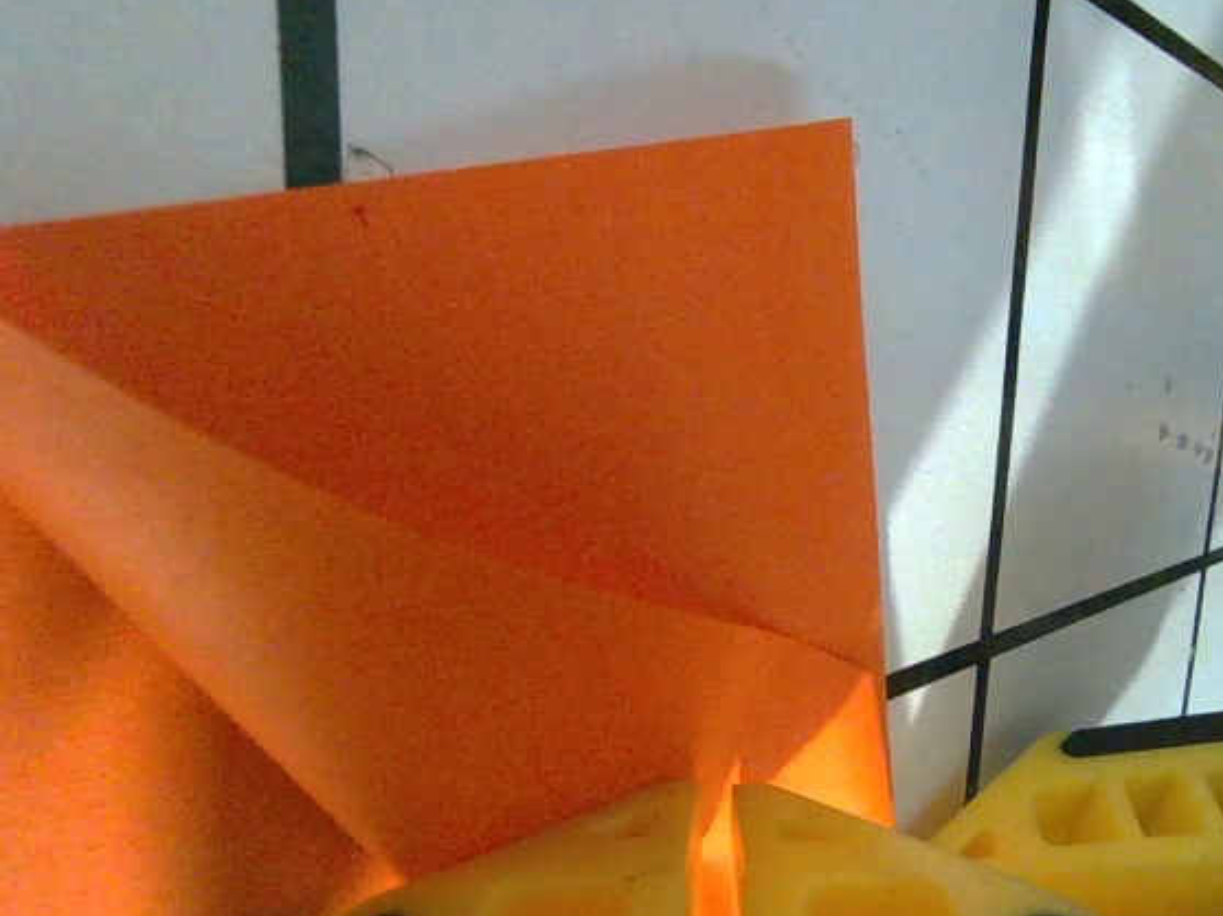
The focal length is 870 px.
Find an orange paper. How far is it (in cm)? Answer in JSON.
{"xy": [435, 523], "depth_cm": 6.9}
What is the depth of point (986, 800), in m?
0.130
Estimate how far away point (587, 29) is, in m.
0.073
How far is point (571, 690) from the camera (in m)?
0.078
